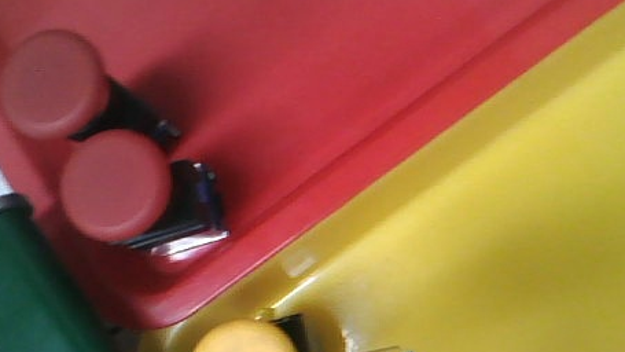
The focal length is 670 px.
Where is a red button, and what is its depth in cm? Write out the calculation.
Pixel: (117, 175)
Edge pixels: (65, 211), (166, 160)
Size in the image = √((166 - 65)² + (211 - 160)²) = 113 px
Real size ≈ 3.9 cm
Depth = focal length · real size / size in the image = 670 · 3.9 / 113 = 23.1 cm
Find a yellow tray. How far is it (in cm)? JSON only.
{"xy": [572, 257], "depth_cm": 28.8}
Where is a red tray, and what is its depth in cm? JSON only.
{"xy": [307, 70], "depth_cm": 30.4}
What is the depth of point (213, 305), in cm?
27.4
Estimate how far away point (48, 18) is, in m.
0.322
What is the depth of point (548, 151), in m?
0.292
